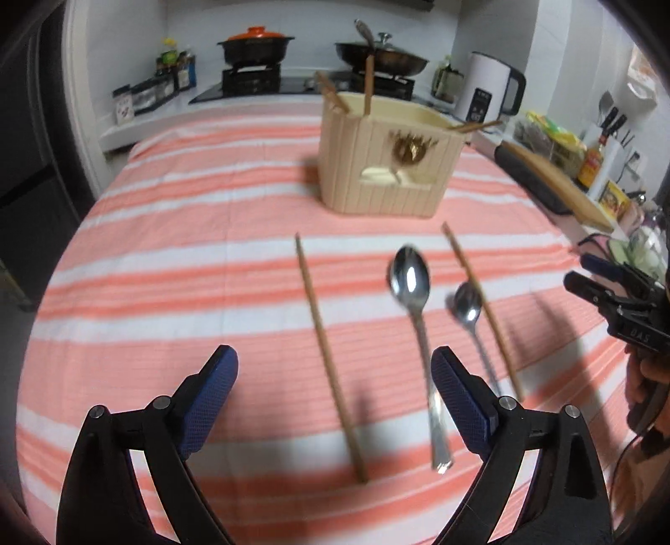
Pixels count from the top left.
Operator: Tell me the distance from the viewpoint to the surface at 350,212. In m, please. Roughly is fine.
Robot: 0.31 m
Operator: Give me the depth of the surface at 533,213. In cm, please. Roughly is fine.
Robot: 39 cm
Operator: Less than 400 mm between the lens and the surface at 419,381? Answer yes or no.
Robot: yes
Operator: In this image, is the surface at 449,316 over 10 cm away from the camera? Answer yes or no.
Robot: yes
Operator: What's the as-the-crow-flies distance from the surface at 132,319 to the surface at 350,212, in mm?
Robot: 268 mm
